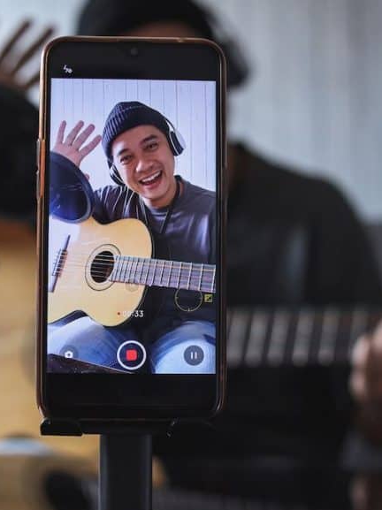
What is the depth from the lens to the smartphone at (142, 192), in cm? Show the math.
Opposite edges: (132, 38), (130, 423)
Actual size across the view ~ 13.2 cm
Apparent size = sqrt((132 - 130)**2 + (423 - 38)**2) = 385 px
Focal length ~ 750 px
Distance = focal length * actual size / apparent size = 750 * 13.2 / 385 = 25.7 cm
